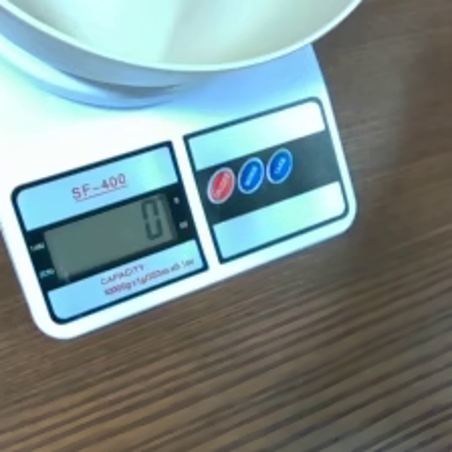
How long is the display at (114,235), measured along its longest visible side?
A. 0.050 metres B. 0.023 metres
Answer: A.
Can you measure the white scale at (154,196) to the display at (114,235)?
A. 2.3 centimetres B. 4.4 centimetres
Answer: A.
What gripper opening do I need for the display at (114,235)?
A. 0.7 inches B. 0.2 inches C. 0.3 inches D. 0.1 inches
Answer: A.
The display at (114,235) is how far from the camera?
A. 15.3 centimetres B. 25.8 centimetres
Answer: B.
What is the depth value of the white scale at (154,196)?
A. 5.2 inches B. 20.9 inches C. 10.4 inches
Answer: C.
